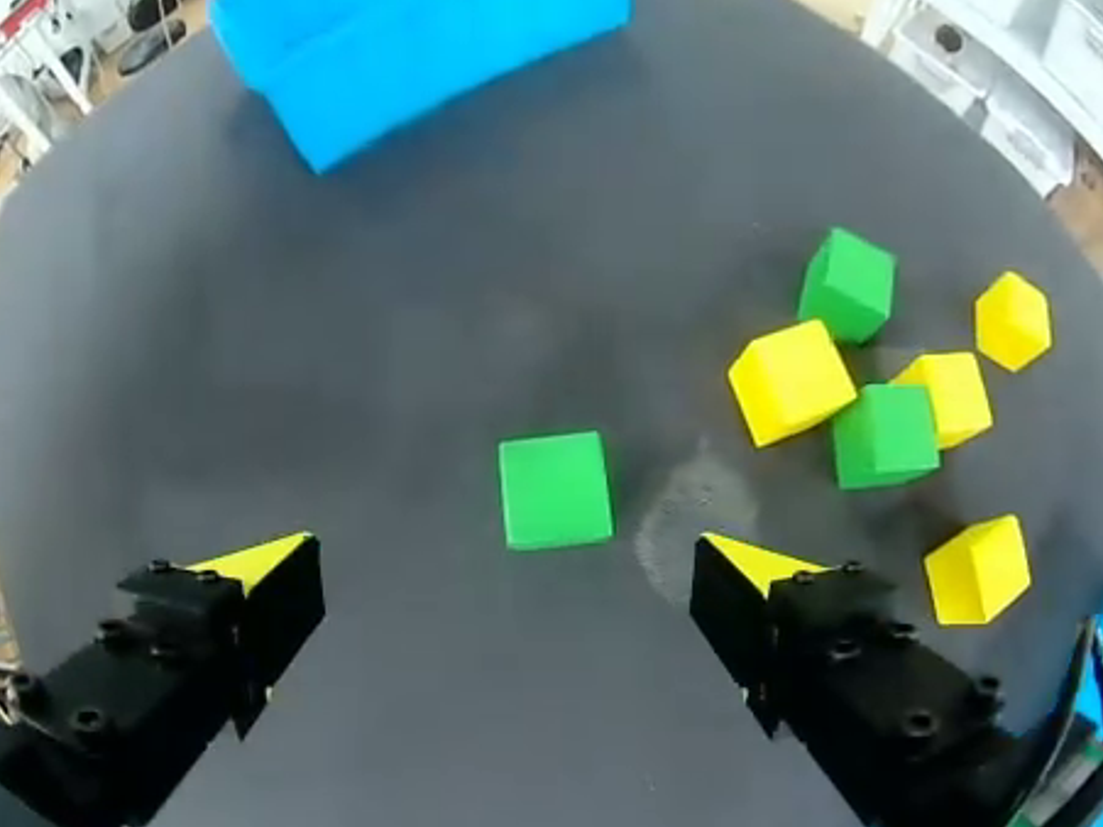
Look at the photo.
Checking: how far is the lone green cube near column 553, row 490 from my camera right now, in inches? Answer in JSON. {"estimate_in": 5.2}
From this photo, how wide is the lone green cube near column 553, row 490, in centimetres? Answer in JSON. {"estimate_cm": 2.8}
